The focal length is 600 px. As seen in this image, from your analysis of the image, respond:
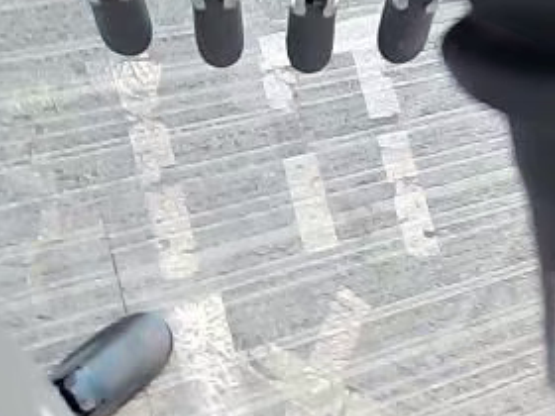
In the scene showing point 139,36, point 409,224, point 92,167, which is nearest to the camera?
point 139,36

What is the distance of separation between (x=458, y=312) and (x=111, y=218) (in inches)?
15.79

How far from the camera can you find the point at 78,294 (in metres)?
0.62

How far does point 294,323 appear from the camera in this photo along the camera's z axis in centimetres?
66.1

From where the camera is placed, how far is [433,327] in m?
0.69

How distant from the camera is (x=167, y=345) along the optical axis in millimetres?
626

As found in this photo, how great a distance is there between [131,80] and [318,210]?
255mm

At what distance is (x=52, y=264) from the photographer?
618mm

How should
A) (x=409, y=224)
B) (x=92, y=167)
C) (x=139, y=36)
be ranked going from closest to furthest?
1. (x=139, y=36)
2. (x=92, y=167)
3. (x=409, y=224)

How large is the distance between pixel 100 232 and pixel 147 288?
7.5cm

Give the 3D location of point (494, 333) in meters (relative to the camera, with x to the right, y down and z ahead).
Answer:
(0.252, 0.143, 0.708)

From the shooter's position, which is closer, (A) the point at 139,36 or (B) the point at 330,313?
(A) the point at 139,36

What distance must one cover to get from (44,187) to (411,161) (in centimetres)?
41.2

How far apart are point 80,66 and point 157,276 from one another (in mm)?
243

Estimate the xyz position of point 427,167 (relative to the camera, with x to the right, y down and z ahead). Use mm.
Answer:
(183, -51, 720)

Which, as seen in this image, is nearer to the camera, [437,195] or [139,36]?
[139,36]

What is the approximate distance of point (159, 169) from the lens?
65.1 cm

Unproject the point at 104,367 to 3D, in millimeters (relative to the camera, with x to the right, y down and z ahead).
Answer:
(-157, 142, 576)

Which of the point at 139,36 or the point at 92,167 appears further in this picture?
the point at 92,167

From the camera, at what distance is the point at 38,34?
0.65 metres

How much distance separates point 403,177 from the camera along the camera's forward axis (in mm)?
712

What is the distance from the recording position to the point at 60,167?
0.63m

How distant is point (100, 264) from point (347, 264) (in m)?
0.26
